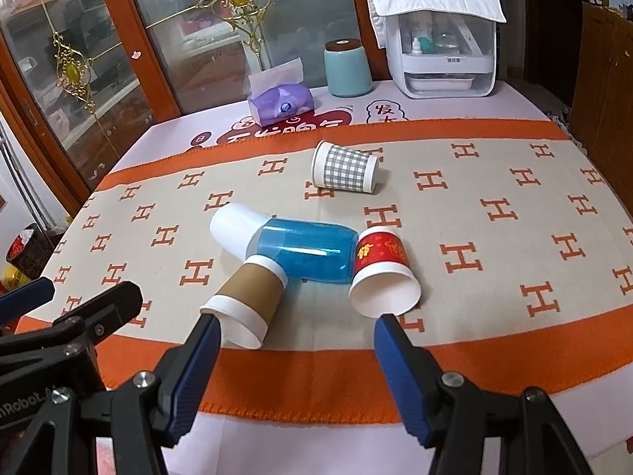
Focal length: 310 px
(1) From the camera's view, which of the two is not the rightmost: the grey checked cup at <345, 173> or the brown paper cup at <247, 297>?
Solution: the brown paper cup
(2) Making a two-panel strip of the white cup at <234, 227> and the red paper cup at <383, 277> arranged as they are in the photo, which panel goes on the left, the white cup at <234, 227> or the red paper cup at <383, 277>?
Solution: the white cup
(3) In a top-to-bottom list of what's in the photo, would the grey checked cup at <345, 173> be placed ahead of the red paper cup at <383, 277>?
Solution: yes
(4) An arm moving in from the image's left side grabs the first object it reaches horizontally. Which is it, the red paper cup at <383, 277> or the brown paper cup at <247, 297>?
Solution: the brown paper cup
